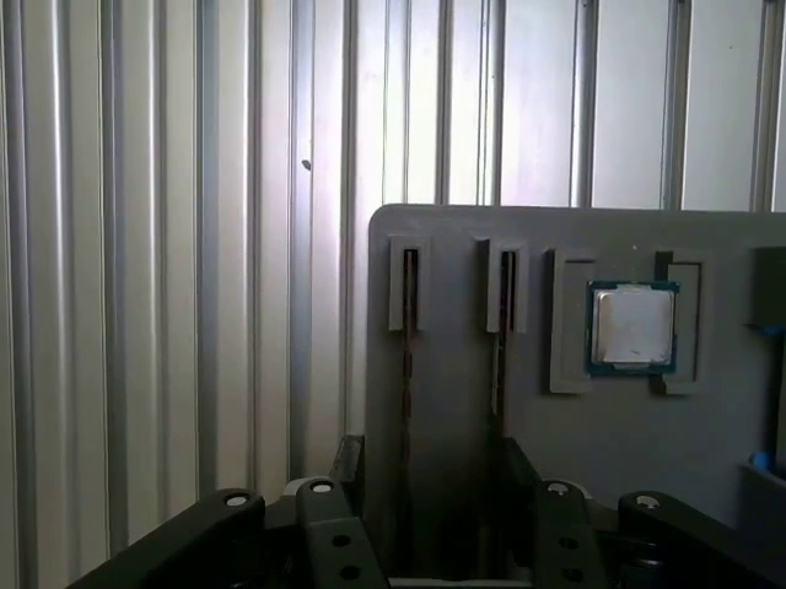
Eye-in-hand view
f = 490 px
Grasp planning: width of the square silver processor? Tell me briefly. My estimate is 0.032 m.
